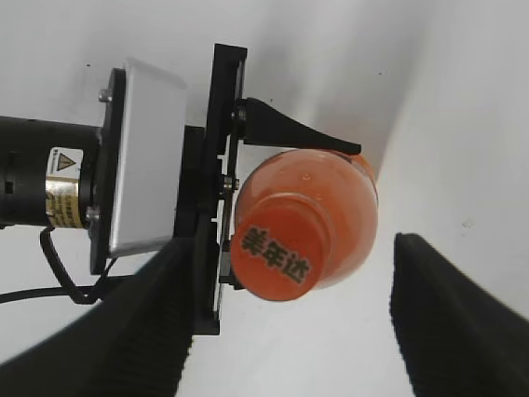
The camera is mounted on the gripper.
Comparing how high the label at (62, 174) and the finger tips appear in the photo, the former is higher.
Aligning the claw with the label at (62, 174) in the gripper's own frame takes 0.115 metres left and 0.022 metres down.
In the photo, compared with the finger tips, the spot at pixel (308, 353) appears lower.
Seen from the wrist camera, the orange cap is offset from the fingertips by 0.004 metres left.
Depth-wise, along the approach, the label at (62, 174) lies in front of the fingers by 0.116 metres.
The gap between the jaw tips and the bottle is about 0.026 metres.
